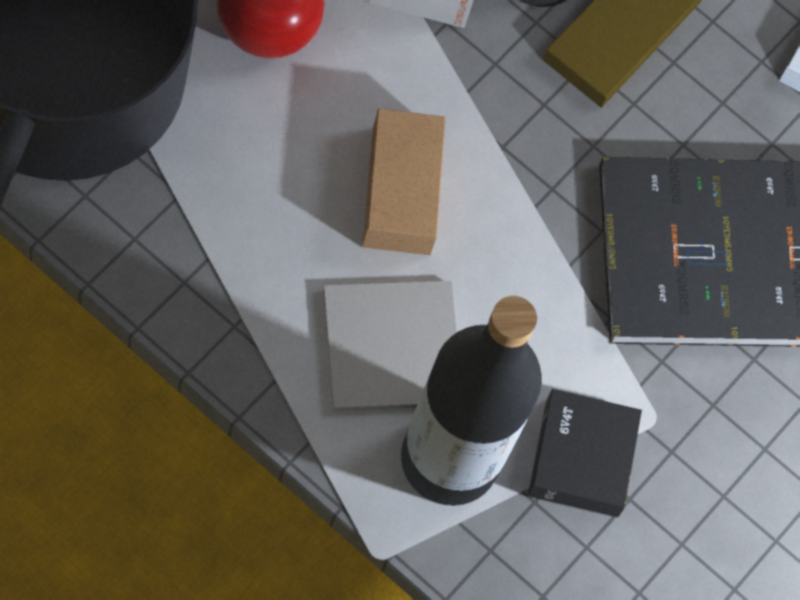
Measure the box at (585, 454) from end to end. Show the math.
Physical size: about 8.4 cm
Edge pixels: (575, 507), (596, 399)
Size in the image = sqrt((596 - 575)^2 + (507 - 399)^2) = 110 px
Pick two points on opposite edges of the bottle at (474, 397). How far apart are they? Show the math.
Physical size: about 7.4 cm
Edge pixels: (429, 375), (524, 423)
Size in the image = sqrt((524 - 429)^2 + (423 - 375)^2) = 106 px
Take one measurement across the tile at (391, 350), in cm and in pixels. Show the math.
Physical size: about 10.0 cm
Edge pixels: (388, 283), (394, 408)
Size in the image = sqrt((394 - 388)^2 + (408 - 283)^2) = 125 px
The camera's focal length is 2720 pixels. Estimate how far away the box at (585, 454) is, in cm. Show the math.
Distance from the camera = focal length * physical size / size in the image = 2720 * 8.4 / 110 = 207.7 cm
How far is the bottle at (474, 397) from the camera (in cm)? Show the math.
Distance from the camera = focal length * physical size / size in the image = 2720 * 7.4 / 106 = 189.9 cm
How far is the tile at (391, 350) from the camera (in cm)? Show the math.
Distance from the camera = focal length * physical size / size in the image = 2720 * 10.0 / 125 = 217.6 cm
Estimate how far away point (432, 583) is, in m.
2.02
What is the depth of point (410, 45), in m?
2.18
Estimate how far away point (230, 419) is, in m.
2.05
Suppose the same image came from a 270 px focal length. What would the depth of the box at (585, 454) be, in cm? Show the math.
Distance from the camera = focal length * physical size / size in the image = 270 * 8.4 / 110 = 20.6 cm
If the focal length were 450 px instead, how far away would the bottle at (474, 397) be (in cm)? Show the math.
Distance from the camera = focal length * physical size / size in the image = 450 * 7.4 / 106 = 31.4 cm
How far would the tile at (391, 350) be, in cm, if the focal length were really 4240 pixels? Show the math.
Distance from the camera = focal length * physical size / size in the image = 4240 * 10.0 / 125 = 339.2 cm
